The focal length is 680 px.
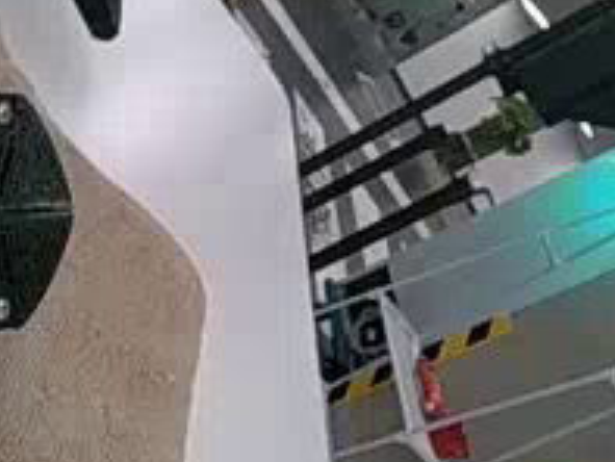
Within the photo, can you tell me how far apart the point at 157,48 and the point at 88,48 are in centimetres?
10.7

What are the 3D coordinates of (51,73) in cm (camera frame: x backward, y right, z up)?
(-40.2, -15.5, 9.5)

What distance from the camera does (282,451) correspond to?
1.431 ft

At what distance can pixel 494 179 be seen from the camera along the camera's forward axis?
1051.7cm

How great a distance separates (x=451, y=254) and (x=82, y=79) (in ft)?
7.795

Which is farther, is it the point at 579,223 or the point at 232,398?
the point at 579,223

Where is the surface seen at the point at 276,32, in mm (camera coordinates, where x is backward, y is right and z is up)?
(-5123, -243, 1517)

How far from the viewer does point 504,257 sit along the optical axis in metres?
2.509

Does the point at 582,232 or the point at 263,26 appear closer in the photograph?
the point at 582,232

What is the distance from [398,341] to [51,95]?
71.89 inches

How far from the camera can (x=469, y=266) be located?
8.420 ft

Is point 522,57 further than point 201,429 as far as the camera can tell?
Yes

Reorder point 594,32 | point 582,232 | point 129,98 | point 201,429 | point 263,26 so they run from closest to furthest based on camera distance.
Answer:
point 201,429
point 129,98
point 594,32
point 582,232
point 263,26

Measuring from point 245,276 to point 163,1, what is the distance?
0.938 ft

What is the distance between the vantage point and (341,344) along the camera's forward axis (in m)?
2.704

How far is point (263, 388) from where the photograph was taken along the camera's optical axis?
456 millimetres

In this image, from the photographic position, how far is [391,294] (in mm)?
2686

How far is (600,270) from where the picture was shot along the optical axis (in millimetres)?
2262

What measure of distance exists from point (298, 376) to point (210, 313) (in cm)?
10.1

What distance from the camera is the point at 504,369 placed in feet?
7.351

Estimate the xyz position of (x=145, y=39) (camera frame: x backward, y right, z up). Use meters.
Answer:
(-0.545, -0.133, 0.157)

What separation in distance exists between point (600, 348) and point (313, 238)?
5.659ft

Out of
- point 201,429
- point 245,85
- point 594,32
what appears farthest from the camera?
point 594,32
